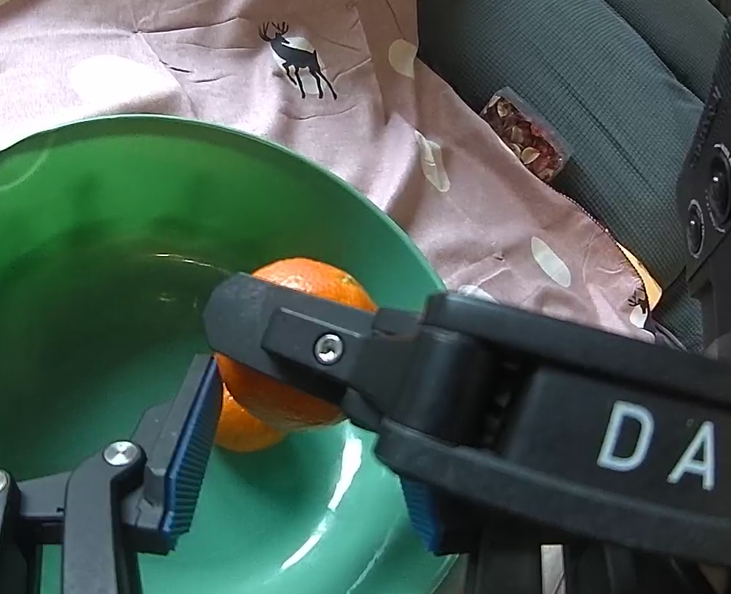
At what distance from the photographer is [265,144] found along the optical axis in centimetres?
18.9

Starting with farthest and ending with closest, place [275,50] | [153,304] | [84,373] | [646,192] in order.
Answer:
[646,192], [275,50], [153,304], [84,373]

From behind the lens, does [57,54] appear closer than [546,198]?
Yes

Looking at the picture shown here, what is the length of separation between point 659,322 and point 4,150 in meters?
0.790

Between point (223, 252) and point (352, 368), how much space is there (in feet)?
0.542

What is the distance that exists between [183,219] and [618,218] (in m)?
0.545

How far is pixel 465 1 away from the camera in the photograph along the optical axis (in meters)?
0.549

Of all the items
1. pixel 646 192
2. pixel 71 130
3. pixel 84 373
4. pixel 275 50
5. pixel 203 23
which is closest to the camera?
pixel 71 130

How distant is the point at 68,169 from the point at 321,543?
18.5 centimetres

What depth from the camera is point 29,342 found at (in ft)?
0.489

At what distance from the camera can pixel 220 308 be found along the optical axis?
98mm

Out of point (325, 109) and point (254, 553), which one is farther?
point (325, 109)

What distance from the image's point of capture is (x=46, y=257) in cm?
16.1

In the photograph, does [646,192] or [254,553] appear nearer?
[254,553]

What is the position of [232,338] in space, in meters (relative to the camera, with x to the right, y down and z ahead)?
(-0.028, 0.009, 0.095)

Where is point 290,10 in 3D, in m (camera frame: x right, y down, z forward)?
(-0.071, -0.299, 0.402)

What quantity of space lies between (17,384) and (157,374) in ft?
0.208

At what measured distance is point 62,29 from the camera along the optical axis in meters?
0.265

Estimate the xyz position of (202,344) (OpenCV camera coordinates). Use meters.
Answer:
(-0.075, 0.023, 0.201)

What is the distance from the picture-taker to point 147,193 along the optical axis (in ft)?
0.613

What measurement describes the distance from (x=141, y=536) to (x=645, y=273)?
2.026 feet

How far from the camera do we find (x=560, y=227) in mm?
531

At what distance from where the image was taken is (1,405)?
0.425 ft
